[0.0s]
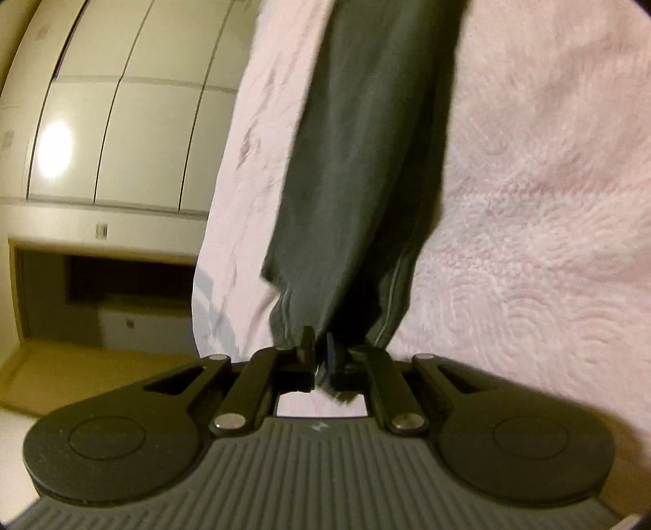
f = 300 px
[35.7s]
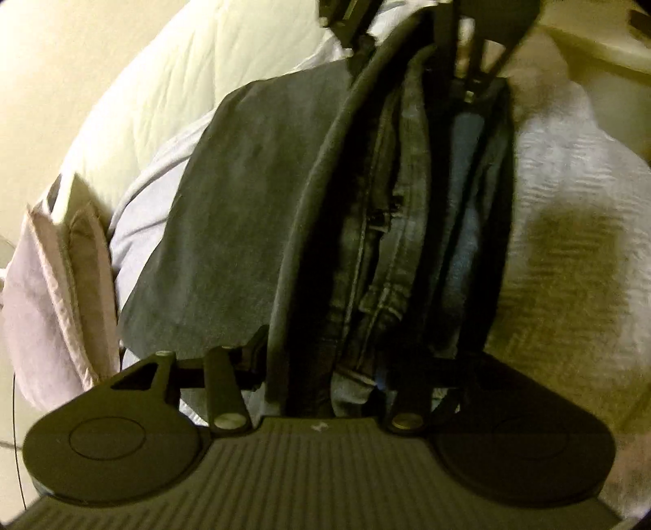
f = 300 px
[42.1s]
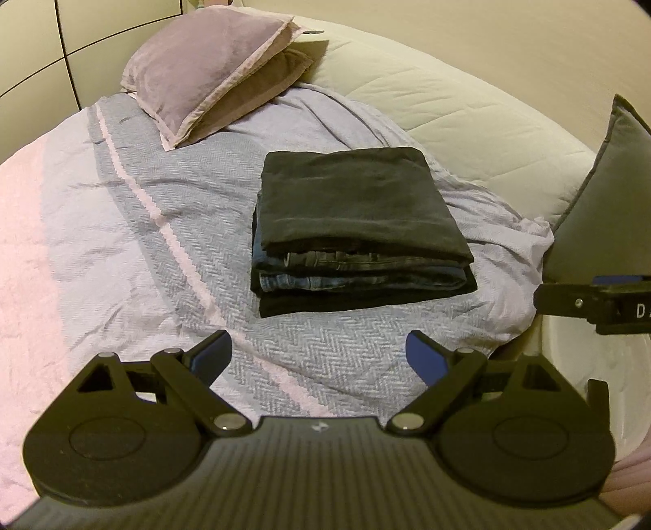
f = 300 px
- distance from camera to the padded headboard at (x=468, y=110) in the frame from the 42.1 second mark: 534 millimetres
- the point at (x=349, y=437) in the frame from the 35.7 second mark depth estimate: 56 millimetres
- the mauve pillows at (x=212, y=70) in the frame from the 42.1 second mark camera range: 628 millimetres
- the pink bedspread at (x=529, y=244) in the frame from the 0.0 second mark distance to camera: 97 millimetres
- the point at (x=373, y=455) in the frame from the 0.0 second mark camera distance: 51 millimetres
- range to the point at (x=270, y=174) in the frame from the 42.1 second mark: 470 millimetres
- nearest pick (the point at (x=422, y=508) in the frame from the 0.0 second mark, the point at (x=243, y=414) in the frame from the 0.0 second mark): the point at (x=422, y=508) in the frame from the 0.0 second mark
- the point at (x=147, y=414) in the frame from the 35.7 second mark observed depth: 56 millimetres
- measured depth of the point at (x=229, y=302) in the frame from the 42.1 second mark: 436 millimetres
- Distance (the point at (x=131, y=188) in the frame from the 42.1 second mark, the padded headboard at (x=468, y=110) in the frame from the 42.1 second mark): 762 millimetres
